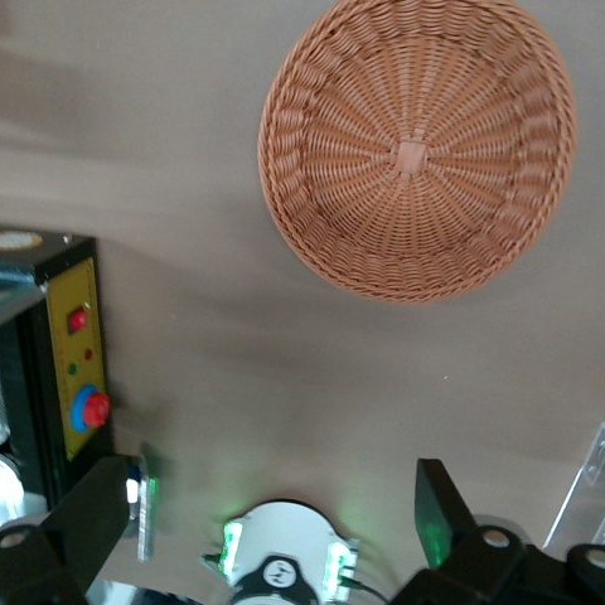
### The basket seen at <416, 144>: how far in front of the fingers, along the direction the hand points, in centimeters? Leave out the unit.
36.6

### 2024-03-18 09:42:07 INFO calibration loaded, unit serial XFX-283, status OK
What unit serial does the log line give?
XFX-283

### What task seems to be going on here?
Possibly a robot pick-and-place task, though nothing is being held.

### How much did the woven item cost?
The photo can't tell me its price.

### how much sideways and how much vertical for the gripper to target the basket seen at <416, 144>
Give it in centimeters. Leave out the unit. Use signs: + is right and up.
12.1, 16.2

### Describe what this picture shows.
A round woven basket sits on a plain greyish surface, with a black box with a yellow control panel at the left, a white device with green lights at the bottom, and dark gripper parts at the lower edge.

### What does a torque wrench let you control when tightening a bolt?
How much torque is applied

